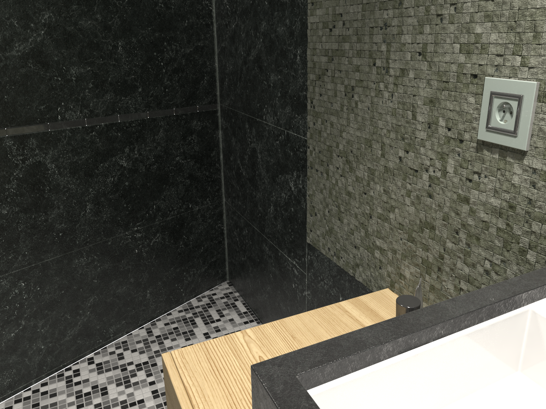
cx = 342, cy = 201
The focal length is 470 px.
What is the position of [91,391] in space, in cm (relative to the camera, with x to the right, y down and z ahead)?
(-105, 79, 194)

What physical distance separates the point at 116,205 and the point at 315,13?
1290 millimetres

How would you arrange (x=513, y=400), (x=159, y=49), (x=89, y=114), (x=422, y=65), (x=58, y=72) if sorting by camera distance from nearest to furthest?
(x=513, y=400) < (x=422, y=65) < (x=58, y=72) < (x=89, y=114) < (x=159, y=49)

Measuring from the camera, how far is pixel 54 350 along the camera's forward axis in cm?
201

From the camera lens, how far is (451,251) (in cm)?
112

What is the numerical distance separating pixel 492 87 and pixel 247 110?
146 cm

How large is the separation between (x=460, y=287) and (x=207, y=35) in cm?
190

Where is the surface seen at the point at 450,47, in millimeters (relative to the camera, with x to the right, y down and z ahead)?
(239, -341, 1034)

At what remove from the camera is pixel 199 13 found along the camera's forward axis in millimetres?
2304

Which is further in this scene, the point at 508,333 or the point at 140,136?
the point at 140,136

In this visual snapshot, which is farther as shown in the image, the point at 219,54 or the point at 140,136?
the point at 219,54

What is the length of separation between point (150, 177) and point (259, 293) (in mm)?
789

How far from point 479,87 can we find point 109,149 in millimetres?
1687

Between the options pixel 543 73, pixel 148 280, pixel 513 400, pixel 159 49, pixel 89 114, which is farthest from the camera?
pixel 148 280

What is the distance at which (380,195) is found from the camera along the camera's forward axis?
4.39ft

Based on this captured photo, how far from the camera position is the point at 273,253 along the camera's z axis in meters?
2.15

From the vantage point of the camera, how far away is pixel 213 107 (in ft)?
8.20

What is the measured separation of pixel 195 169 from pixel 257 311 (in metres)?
0.82

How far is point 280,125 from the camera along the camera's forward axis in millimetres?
1882

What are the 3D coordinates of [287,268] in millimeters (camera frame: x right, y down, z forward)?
(-244, 293, 2033)

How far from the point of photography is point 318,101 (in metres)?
1.58

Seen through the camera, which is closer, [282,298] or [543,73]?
[543,73]

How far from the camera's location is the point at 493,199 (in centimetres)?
99
